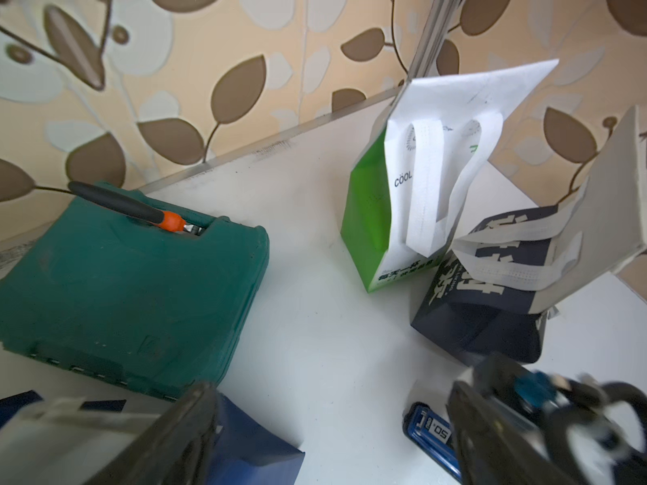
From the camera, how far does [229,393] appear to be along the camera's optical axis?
0.308 metres

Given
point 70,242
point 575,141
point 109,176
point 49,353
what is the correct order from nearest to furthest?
point 49,353 → point 70,242 → point 109,176 → point 575,141

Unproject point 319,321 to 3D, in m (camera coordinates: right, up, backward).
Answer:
(-0.004, -0.097, -0.354)

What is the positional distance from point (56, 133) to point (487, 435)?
47.8cm

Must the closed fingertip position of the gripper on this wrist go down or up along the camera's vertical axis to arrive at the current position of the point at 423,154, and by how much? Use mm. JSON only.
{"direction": "up", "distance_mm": 116}

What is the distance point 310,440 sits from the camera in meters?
0.294

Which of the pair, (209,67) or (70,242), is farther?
(209,67)

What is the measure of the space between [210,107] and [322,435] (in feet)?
1.448

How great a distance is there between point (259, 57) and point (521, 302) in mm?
441

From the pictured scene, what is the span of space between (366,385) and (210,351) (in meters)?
0.182

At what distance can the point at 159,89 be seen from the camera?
361mm

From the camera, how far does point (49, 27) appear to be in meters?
0.271

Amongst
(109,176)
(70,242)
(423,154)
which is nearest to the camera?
(423,154)

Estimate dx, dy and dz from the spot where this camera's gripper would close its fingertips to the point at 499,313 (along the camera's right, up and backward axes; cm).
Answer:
(15.4, -0.9, -14.2)

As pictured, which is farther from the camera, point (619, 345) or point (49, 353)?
point (619, 345)

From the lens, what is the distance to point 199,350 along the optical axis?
27.2 cm

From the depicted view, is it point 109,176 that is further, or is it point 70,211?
point 109,176

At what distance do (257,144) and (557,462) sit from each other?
1.659ft

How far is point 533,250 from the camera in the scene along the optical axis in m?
0.241

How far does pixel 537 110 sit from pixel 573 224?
1.362 ft

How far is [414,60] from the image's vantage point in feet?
1.996

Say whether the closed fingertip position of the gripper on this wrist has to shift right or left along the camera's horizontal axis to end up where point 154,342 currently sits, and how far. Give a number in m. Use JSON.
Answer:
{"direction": "left", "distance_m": 0.169}

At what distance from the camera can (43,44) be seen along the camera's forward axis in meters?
0.277

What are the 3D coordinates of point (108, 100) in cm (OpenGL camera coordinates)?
(-26.1, 16.2, -34.0)

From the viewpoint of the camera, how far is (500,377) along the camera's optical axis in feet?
0.560

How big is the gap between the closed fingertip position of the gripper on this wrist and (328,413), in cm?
24.9

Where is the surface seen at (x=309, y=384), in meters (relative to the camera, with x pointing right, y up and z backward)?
(-0.016, -0.156, -0.319)
